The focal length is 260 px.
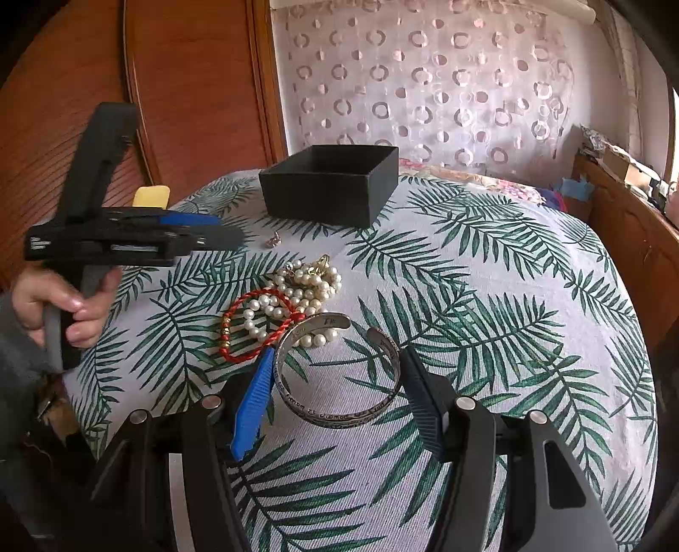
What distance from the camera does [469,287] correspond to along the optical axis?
0.599 ft

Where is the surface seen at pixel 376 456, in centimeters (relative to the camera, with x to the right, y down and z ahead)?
(1.8, 8.3, 10.7)

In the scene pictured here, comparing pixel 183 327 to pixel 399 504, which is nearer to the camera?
pixel 399 504

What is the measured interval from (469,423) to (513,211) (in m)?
0.308

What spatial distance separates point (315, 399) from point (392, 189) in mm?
263

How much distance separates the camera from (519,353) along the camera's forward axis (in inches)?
5.33

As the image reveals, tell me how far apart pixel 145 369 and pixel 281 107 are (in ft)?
8.219

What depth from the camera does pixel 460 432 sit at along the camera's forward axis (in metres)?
0.064

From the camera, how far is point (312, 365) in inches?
5.92

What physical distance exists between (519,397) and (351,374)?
0.102 metres

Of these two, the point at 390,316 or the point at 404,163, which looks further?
the point at 404,163

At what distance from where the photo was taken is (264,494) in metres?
0.094

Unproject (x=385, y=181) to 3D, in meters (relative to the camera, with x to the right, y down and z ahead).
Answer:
(0.052, -0.117, 0.271)

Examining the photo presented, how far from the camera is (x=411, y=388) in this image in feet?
0.316

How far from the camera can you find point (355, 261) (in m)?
0.219

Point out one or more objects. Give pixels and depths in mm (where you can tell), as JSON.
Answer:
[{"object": "palm-leaf bedspread", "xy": [488, 306], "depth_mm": 167}, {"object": "pearl necklace", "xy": [297, 293]}, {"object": "silver cuff bangle", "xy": [340, 374]}]

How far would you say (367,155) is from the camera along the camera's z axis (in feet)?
1.035

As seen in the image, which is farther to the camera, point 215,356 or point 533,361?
point 215,356
